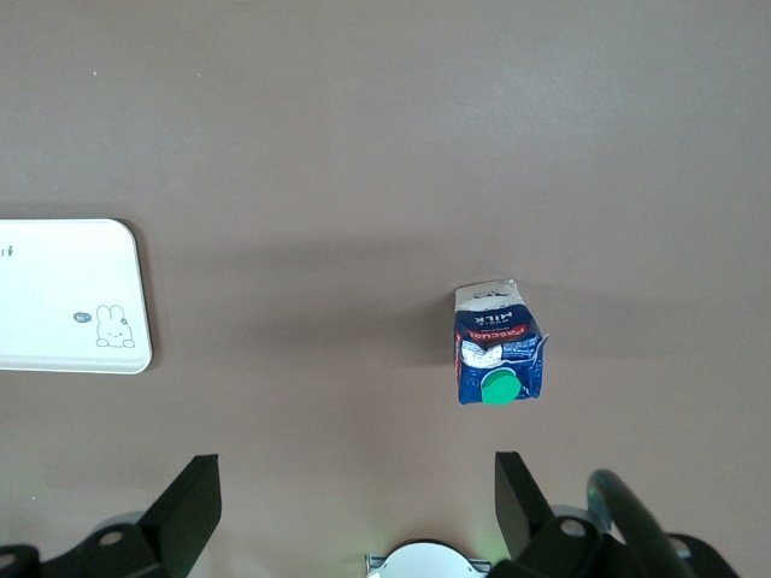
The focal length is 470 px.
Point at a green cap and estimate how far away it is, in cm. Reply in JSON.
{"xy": [501, 385], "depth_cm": 39.4}
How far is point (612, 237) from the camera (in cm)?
54.6
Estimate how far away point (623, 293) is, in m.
0.562
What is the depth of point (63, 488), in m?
0.746
